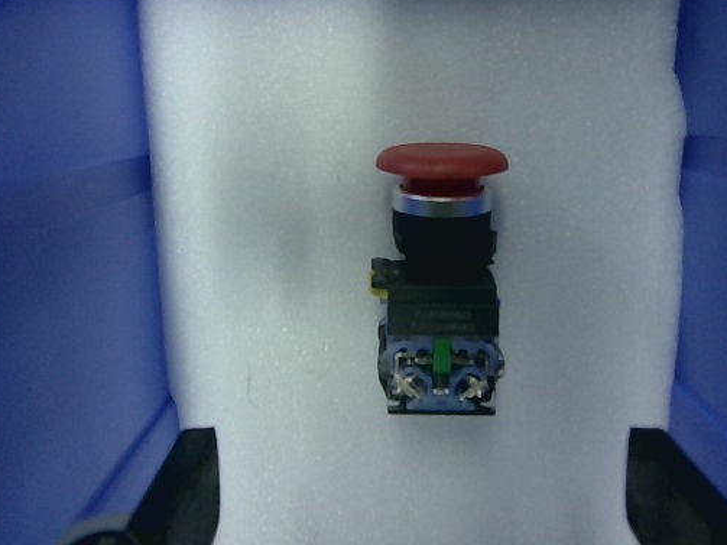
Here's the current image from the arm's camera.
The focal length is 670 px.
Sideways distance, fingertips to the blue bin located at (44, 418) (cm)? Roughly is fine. Maybe 9 cm left.
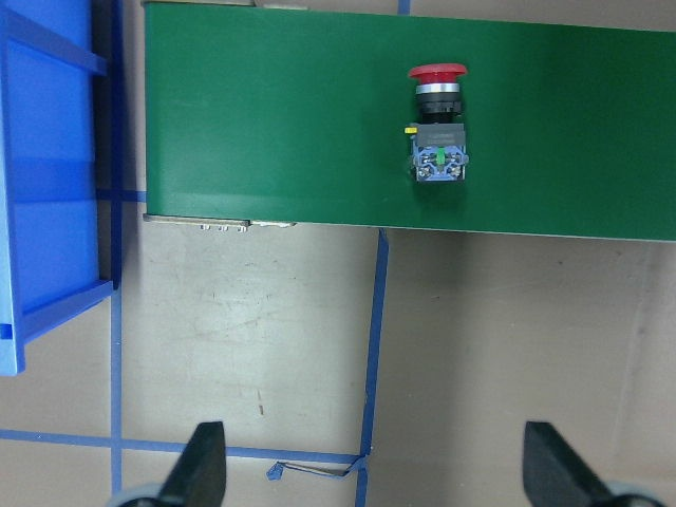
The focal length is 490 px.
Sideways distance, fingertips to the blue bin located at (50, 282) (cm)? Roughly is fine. Maybe 23 cm left.
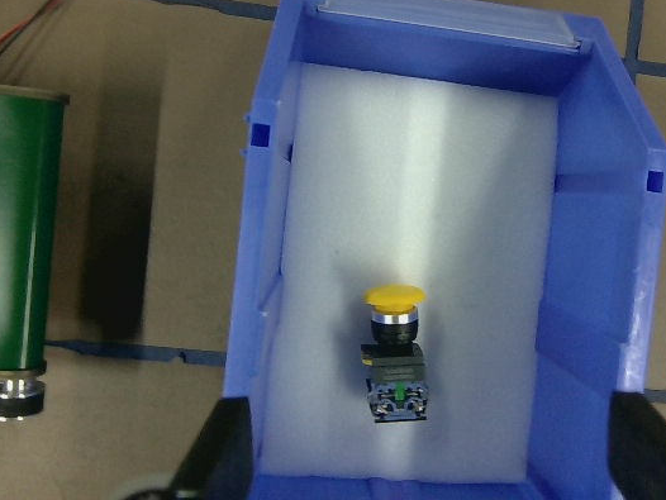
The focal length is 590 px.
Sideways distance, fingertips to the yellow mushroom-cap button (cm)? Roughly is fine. Maybe 1 cm left.
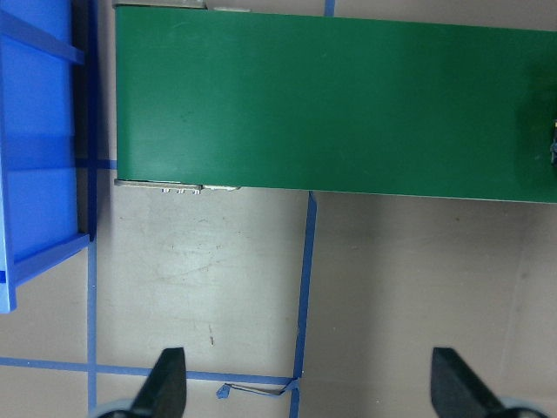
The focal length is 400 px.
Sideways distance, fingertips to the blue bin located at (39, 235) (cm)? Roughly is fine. Maybe 23 cm left.
